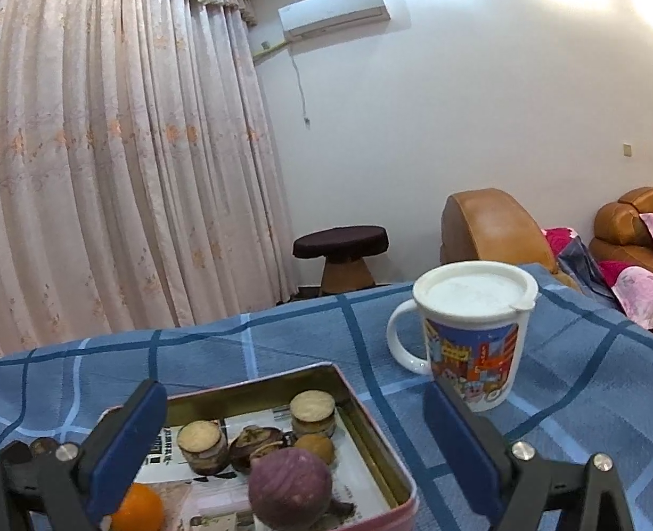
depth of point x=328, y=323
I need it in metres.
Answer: 0.319
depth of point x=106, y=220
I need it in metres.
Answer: 1.158
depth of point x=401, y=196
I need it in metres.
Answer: 2.370
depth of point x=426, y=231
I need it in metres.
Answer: 2.386
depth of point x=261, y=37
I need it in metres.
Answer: 2.214
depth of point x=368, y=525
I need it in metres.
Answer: 0.109
